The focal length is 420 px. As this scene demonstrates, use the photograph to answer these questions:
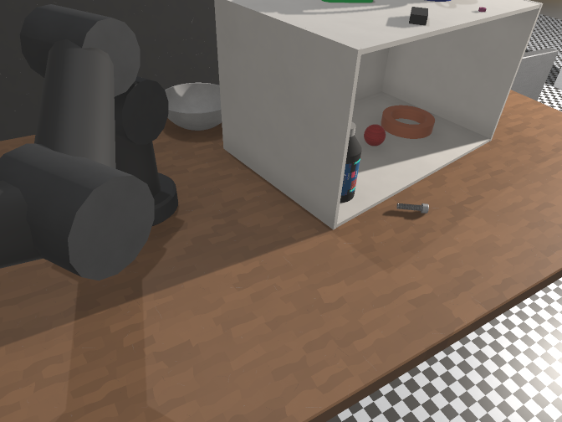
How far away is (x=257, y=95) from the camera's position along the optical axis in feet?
2.200

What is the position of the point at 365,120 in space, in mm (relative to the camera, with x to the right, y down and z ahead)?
(188, -201, 931)

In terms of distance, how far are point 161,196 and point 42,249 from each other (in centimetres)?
33.7

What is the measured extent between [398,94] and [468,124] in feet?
0.636

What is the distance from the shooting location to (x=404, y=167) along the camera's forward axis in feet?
2.568

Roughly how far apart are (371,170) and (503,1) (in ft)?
1.209

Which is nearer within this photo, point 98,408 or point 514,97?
point 98,408

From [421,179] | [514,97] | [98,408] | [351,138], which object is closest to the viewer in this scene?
[98,408]

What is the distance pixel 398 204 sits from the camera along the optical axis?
683 mm

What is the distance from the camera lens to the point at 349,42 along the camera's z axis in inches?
19.75

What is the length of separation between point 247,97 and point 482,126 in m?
0.521

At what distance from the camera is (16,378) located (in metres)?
0.450

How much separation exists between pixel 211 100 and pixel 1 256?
688 mm

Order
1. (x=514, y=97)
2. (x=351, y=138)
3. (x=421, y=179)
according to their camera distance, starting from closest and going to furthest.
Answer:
(x=351, y=138) < (x=421, y=179) < (x=514, y=97)

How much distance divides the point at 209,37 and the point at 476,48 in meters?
0.727

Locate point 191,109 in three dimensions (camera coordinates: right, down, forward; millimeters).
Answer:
(-192, -221, 932)

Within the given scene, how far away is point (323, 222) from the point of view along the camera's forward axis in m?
0.660

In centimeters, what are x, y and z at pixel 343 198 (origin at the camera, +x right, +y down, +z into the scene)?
(10.2, -2.0, 68.5)

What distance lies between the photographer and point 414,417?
108.5cm

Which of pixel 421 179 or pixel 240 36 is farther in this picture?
pixel 421 179

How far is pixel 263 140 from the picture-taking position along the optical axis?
704mm

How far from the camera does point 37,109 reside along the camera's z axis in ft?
3.632
